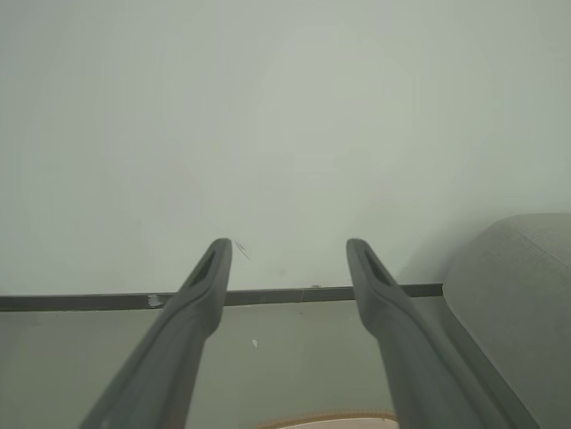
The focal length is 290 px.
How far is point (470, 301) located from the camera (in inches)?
22.43

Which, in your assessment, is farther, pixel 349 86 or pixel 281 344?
pixel 281 344

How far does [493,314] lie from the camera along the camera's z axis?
1.690 feet

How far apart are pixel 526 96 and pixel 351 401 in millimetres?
664

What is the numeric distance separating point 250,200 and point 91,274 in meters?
0.376

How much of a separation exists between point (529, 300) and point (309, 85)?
0.503 metres

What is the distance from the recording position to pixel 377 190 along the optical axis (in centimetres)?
59.8

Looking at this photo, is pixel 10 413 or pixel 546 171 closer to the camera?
pixel 10 413

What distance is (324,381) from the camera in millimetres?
573

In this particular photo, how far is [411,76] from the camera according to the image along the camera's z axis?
48.2 cm

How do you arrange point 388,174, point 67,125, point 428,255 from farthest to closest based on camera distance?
point 428,255
point 388,174
point 67,125

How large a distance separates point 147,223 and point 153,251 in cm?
7.1

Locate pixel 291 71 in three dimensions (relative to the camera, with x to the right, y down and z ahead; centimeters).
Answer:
(1.0, -22.7, 45.7)

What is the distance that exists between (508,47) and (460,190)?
0.283 metres

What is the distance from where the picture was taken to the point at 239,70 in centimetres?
44.7

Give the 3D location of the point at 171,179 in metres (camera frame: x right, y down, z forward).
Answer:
(-0.205, -0.062, 0.529)

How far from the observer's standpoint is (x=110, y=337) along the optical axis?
1.997ft

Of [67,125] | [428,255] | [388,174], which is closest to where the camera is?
[67,125]

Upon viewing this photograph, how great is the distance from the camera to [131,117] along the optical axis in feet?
1.521

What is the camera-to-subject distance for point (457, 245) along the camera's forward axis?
0.715 meters

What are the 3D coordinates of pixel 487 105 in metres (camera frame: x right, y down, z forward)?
(0.379, -0.204, 0.524)

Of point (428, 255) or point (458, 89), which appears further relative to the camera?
point (428, 255)

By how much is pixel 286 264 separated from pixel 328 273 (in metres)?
0.109
